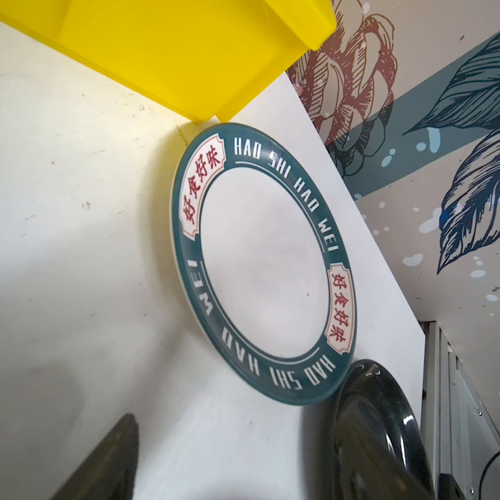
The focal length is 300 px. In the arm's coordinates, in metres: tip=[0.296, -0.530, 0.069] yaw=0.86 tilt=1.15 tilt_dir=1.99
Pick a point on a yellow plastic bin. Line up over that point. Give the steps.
Yellow plastic bin: pixel (199, 53)
Spot straight below the gripper: (157, 426)
Error right in the image ≈ -0.026 m, ignoring height (the point only appears right of the landing spot because of the viewpoint)
Error up in the image ≈ 0.166 m
Image right, in the arm's axes = (cos(yaw), sin(yaw)) = (cos(0.86), sin(0.86)) = (0.652, 0.758)
Image up, in the arm's axes = (-sin(yaw), cos(yaw)) = (-0.758, 0.652)
Move = error right × image right + error up × image up = -0.026 × (0.652, 0.758) + 0.166 × (-0.758, 0.652) = (-0.143, 0.089) m
Goal = tip + move = (0.296, -0.530) + (-0.143, 0.089) = (0.153, -0.441) m
Distance to move = √((-0.143)² + 0.089²) = 0.168 m
Lined up already (within 0.02 m)? 0.168 ≥ 0.02, so no
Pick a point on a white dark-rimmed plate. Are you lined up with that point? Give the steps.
White dark-rimmed plate: pixel (234, 156)
Spot straight below the gripper: (157, 426)
Error right in the image ≈ 0.031 m
Error up in the image ≈ 0.159 m
Image right, in the arm's axes = (cos(yaw), sin(yaw)) = (cos(0.86), sin(0.86)) = (0.652, 0.758)
Image up, in the arm's axes = (-sin(yaw), cos(yaw)) = (-0.758, 0.652)
Move = error right × image right + error up × image up = 0.031 × (0.652, 0.758) + 0.159 × (-0.758, 0.652) = (-0.100, 0.127) m
Goal = tip + move = (0.296, -0.530) + (-0.100, 0.127) = (0.196, -0.403) m
Distance to move = √((-0.100)² + 0.127²) = 0.162 m
Lined up (within 0.02 m)? 0.162 ≥ 0.02, so no
